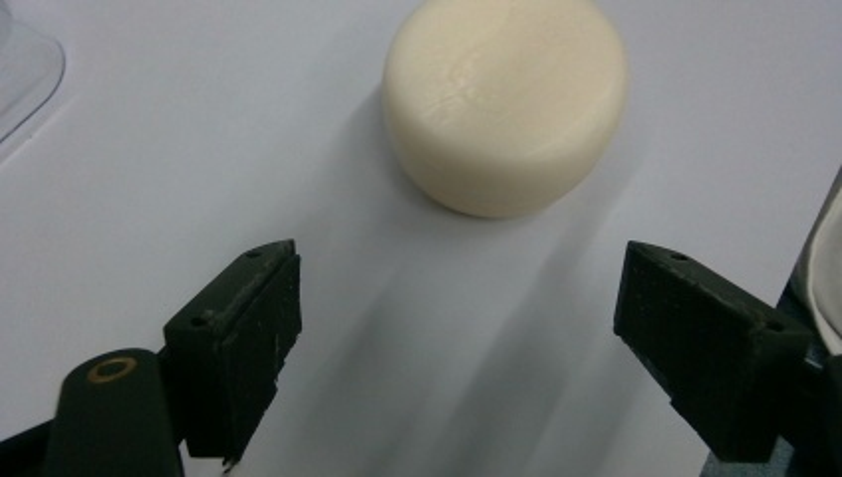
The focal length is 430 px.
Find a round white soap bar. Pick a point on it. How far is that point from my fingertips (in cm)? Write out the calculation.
Where the fingertips would meet: pixel (460, 263), depth ≈ 11.2 cm
Round white soap bar: pixel (503, 76), depth ≈ 10.7 cm
Ahead = object depth - fingertip depth = 10.7 - 11.2 = -0.5 cm
Right of the fingertips ≈ 1.0 cm
Down from the fingertips ≈ -4.7 cm
Straight-line distance = √(ahead² + right² + down²) = √((-0.5)² + 1.0² + (-4.7)²) = 4.8 cm
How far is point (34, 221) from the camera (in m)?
0.141
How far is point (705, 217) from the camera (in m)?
0.131
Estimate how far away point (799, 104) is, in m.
0.141
